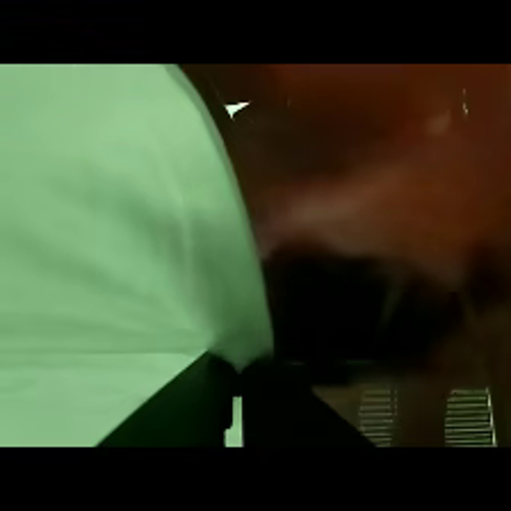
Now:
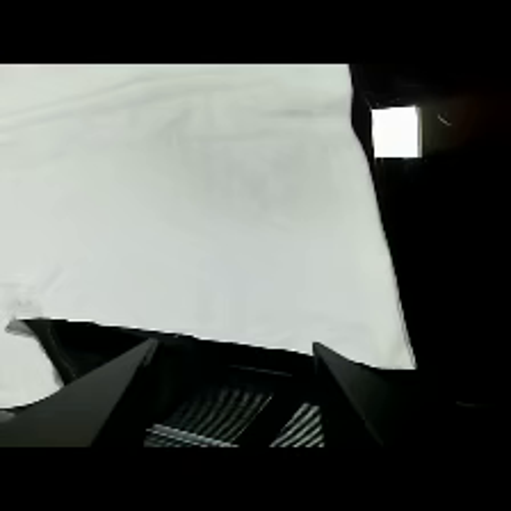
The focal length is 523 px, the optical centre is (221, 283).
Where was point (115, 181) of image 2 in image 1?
out of view
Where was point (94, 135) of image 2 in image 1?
out of view
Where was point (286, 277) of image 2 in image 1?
out of view
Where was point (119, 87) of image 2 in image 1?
out of view
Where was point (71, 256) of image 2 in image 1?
out of view
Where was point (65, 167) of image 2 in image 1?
out of view
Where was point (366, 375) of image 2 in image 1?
on the gripper
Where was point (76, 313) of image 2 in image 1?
out of view
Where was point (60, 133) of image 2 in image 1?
out of view
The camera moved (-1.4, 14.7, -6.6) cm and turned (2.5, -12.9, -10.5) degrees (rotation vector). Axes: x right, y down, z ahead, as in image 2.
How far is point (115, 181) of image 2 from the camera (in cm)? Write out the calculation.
Match in image 1: out of view, so can't triangulate
Estimated depth ≈ 39.1 cm
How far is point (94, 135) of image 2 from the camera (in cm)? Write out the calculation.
Match in image 1: out of view, so can't triangulate
Estimated depth ≈ 38.2 cm
